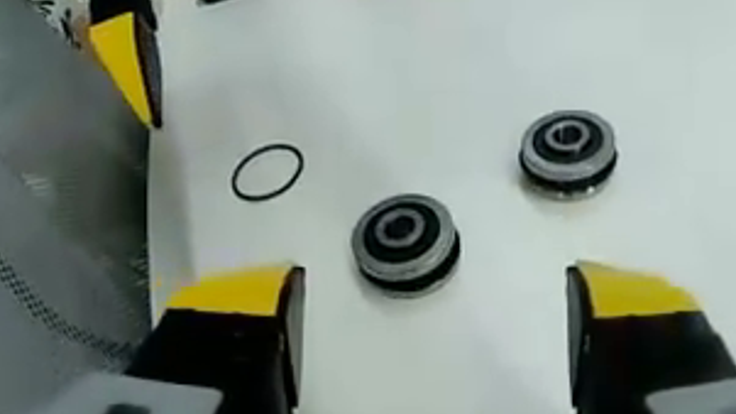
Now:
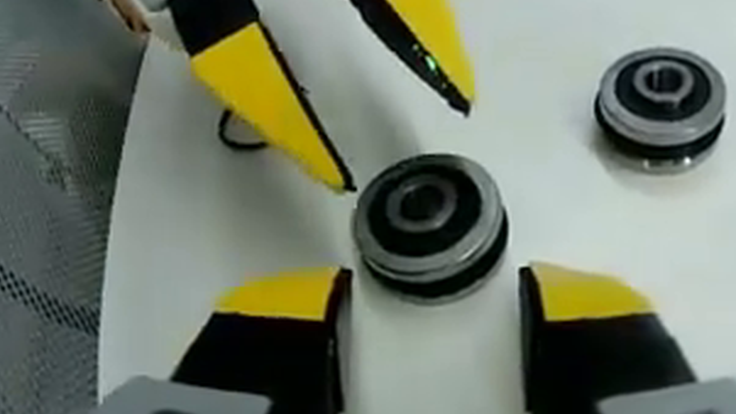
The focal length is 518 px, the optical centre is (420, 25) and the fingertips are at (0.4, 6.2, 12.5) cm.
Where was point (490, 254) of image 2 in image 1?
[448, 260]
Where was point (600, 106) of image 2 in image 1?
[522, 155]
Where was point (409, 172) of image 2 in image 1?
[390, 207]
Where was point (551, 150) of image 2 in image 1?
[488, 186]
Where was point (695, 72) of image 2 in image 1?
[591, 127]
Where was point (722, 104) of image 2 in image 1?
[613, 149]
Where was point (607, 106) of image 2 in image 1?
[526, 155]
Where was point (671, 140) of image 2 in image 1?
[574, 177]
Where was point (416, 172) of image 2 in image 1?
[395, 207]
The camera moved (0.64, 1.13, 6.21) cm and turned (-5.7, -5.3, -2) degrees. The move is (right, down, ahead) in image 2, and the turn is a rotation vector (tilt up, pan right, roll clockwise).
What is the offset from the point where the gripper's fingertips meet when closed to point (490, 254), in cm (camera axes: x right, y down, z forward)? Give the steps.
In image 1: (448, 260)
Lens distortion: too large to triangulate
Depth by eye ≈ 12.2 cm
Right of the camera ≈ 1.8 cm
Down from the camera ≈ 5.8 cm
Offset = (right, down, depth) - fingertips = (1.8, 5.8, 12.2) - (0.4, 6.2, 12.5) = (1.4, -0.4, -0.3) cm
Between the fingers? yes
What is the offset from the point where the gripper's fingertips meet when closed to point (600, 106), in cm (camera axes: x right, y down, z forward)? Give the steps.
In image 1: (522, 155)
Lens distortion: too large to triangulate
Depth by eye ≈ 15.4 cm
Right of the camera ≈ 5.6 cm
Down from the camera ≈ 2.5 cm
Offset = (right, down, depth) - fingertips = (5.6, 2.5, 15.4) - (0.4, 6.2, 12.5) = (5.2, -3.7, 2.9) cm
Between the fingers? no
